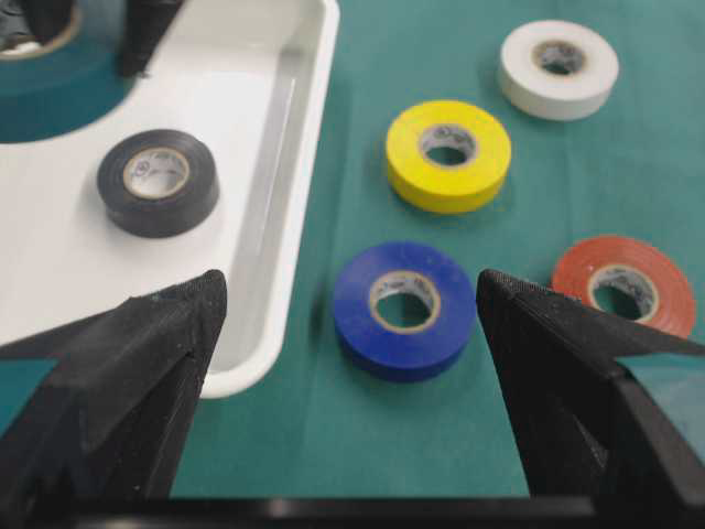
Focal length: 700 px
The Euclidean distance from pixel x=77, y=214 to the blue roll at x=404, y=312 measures 0.20 metres.
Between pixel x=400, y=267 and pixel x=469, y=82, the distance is 0.17 metres.
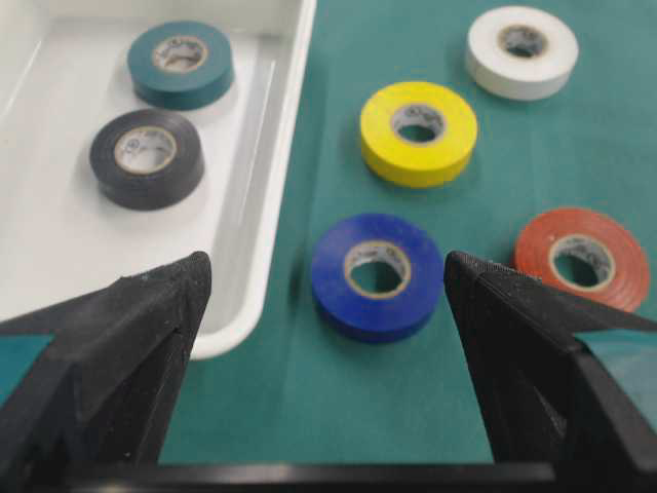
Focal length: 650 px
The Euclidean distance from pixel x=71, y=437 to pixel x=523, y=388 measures 0.08 metres.
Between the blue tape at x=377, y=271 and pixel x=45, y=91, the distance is 0.26 metres.
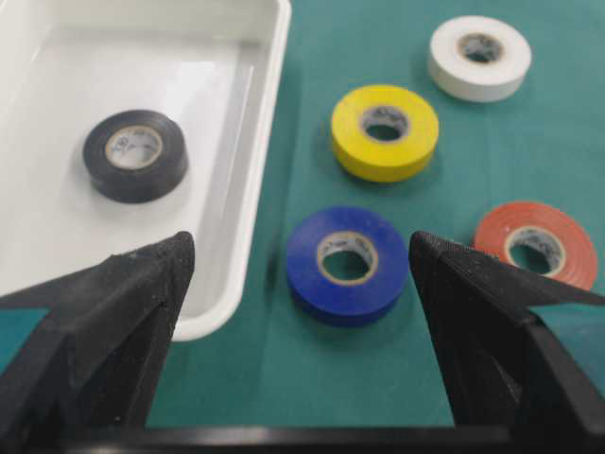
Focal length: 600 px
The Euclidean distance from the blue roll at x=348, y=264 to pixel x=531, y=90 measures 0.21 metres.
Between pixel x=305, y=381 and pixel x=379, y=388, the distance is 0.04 metres.
